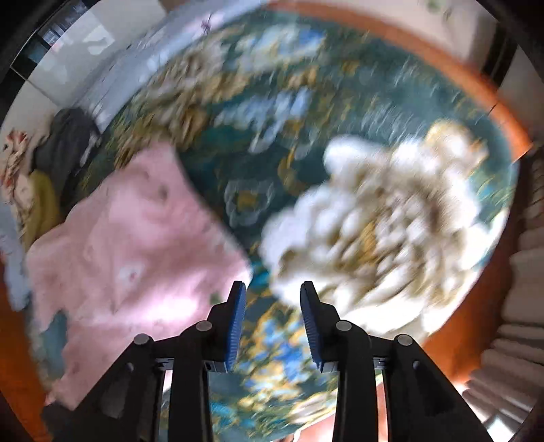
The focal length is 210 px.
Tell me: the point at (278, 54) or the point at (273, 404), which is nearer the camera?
The point at (273, 404).
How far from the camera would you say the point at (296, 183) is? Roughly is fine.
Approximately 22 cm.
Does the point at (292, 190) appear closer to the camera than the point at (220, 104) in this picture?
Yes.
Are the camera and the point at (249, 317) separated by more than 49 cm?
No.
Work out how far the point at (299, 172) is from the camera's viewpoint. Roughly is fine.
Approximately 22 cm.
